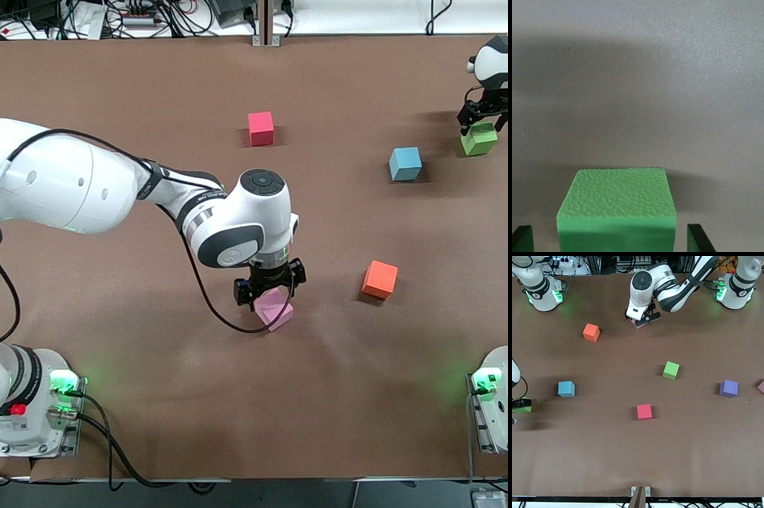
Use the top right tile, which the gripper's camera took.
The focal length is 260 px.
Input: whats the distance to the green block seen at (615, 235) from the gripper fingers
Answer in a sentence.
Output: The green block seen at (615, 235) lies roughly 0.035 meters from the fingertips.
